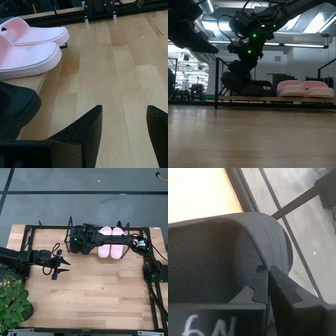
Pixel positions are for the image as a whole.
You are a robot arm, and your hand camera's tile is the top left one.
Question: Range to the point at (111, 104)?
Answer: 29.4 centimeters

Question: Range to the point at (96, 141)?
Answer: 8.2 centimeters

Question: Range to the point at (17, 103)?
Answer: 25.1 centimeters

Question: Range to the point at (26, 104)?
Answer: 24.7 centimeters

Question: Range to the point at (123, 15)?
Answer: 56.3 centimeters

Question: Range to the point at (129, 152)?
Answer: 22.3 centimeters

